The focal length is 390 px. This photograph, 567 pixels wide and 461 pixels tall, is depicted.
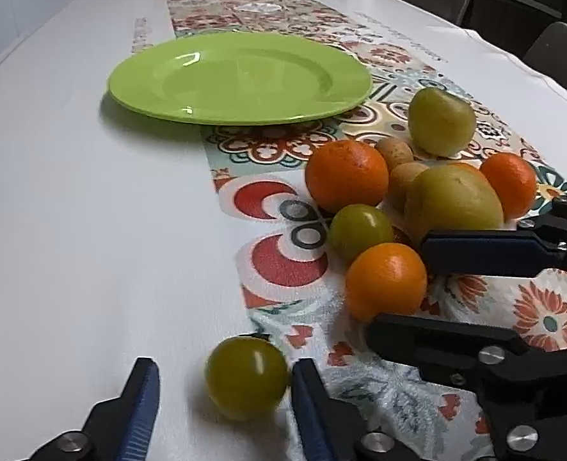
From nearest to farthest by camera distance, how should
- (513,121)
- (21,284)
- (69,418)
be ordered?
(69,418)
(21,284)
(513,121)

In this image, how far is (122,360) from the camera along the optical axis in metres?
0.137

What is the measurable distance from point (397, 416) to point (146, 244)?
136 millimetres

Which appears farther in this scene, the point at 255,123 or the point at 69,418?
the point at 255,123

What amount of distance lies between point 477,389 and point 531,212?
19.0 centimetres

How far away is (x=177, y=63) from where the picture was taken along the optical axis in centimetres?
34.4

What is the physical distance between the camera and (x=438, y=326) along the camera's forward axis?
0.112 meters

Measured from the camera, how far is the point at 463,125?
0.236 meters

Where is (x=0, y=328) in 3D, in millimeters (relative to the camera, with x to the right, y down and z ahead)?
(-125, 42, 138)

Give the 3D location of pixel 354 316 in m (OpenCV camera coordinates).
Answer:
(0.028, 0.033, 0.150)

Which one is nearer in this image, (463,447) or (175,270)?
(463,447)

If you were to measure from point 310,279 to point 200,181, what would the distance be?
91 mm

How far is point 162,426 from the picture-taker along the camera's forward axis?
119mm

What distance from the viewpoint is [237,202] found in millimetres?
209

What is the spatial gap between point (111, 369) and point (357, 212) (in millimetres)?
122

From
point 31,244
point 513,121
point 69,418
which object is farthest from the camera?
point 513,121

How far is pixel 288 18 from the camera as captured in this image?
54.7cm

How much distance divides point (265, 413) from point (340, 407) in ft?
0.116

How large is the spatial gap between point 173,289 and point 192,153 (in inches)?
4.33

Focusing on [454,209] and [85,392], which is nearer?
[85,392]

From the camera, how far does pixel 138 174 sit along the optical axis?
224 millimetres

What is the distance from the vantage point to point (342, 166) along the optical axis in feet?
0.590

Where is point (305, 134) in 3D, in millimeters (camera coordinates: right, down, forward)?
(16, -66, 268)
